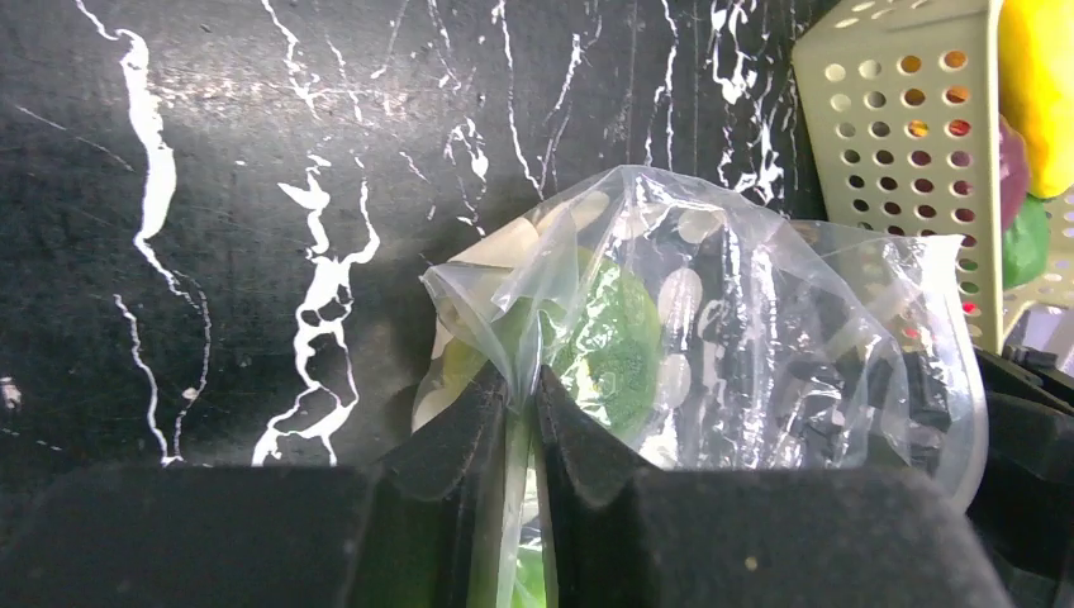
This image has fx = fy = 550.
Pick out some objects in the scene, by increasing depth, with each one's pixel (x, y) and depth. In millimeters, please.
green toy vegetable: [609, 362], 163 mm
beige plastic basket: [899, 96], 232 mm
purple toy vegetable: [1013, 166], 257 mm
green toy vegetable: [1025, 246], 303 mm

